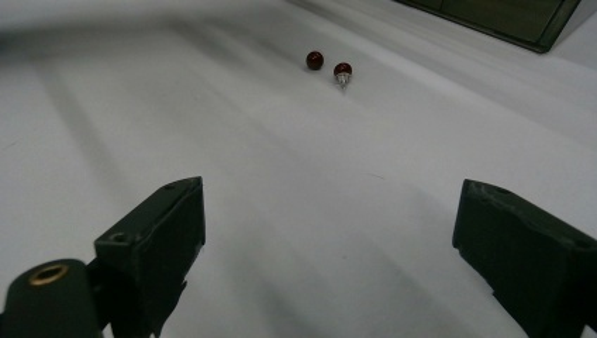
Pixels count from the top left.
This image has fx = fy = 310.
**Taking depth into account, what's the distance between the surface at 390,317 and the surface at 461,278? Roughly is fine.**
0.03 metres

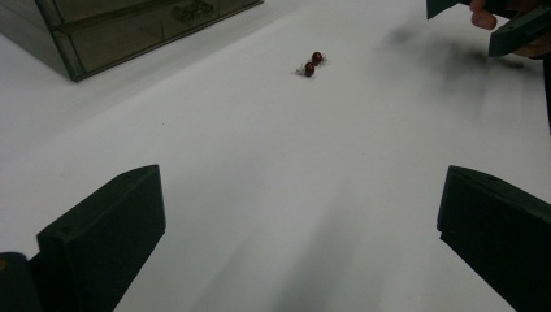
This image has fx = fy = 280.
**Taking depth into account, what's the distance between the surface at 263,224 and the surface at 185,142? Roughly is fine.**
0.07 metres

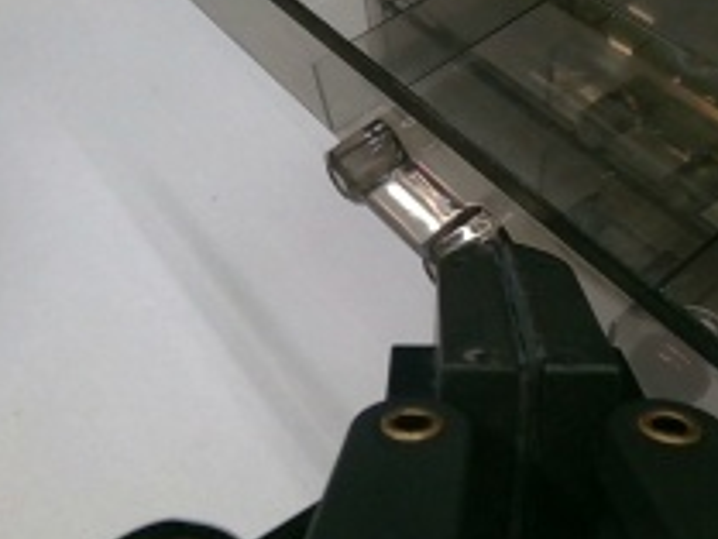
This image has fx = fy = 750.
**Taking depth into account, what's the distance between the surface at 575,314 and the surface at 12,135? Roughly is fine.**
0.24 metres

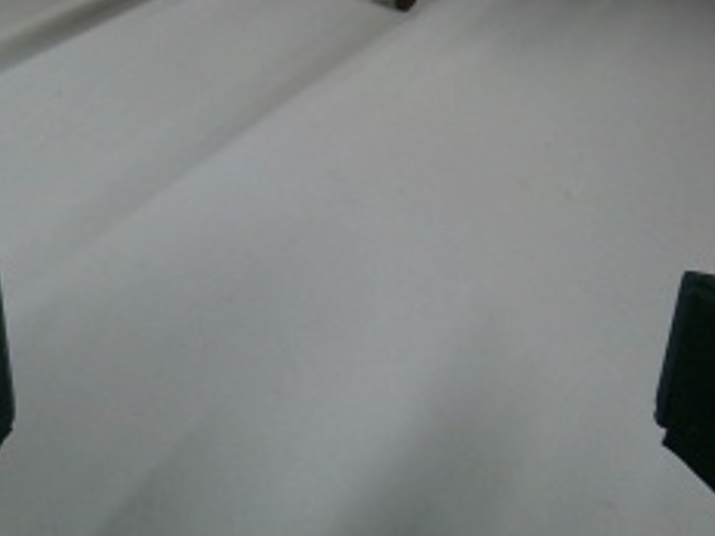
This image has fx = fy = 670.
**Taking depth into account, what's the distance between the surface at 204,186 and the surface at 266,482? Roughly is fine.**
0.08 metres

